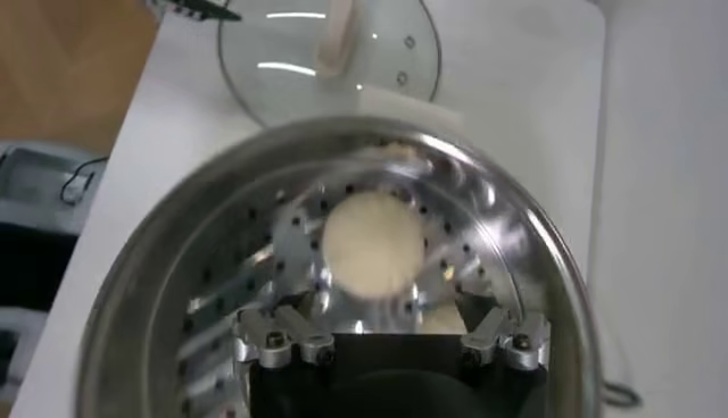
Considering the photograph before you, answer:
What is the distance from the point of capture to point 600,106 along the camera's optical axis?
1.740ft

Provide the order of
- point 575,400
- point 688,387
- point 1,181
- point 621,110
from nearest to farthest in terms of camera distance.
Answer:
point 575,400, point 688,387, point 621,110, point 1,181

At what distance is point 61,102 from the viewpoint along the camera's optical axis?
1137mm

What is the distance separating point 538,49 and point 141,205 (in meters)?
0.556

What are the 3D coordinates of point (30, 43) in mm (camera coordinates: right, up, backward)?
(-1055, 521, -1157)

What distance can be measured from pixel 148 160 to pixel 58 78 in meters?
1.080

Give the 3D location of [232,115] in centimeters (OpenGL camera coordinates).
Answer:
(-16.1, 11.3, -44.2)

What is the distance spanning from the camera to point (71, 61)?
1.167 meters

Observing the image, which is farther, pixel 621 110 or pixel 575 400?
pixel 621 110

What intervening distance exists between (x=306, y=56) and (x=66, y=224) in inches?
31.04

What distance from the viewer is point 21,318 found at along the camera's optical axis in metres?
0.791

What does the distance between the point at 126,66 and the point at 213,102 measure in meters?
1.011

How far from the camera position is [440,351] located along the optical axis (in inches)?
6.01

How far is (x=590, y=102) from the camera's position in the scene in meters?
0.529

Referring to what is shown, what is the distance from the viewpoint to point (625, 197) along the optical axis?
0.457 m

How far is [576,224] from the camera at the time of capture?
48.9 centimetres

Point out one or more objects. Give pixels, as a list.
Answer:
- free bun (373, 245)

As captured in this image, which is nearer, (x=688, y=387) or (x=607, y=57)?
(x=688, y=387)
